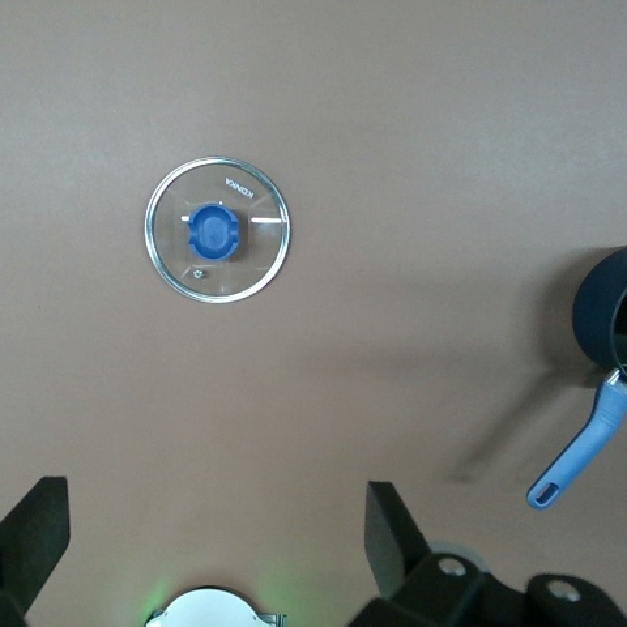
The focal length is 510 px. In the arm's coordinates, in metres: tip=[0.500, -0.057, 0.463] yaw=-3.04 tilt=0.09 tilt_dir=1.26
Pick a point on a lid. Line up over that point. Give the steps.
Lid: pixel (217, 216)
Going straight down, the gripper lands at: (255, 303)
Offset right in the image: about -0.038 m
Offset up in the image: about 0.105 m
Image right, in the arm's axes = (cos(yaw), sin(yaw)) = (cos(-3.04), sin(-3.04)) = (-0.995, -0.101)
Image up, in the arm's axes = (-sin(yaw), cos(yaw)) = (0.101, -0.995)
Move = offset right * image right + offset up * image up = -0.038 * (-0.995, -0.101) + 0.105 * (0.101, -0.995) = (0.048, -0.101) m
Target = tip + move = (0.500, -0.057) + (0.048, -0.101) = (0.548, -0.158) m
Distance to move = sqrt(0.048^2 + (-0.101)^2) = 0.112 m
Lined up before the move (within 0.02 m)? 0.112 >= 0.02, so no
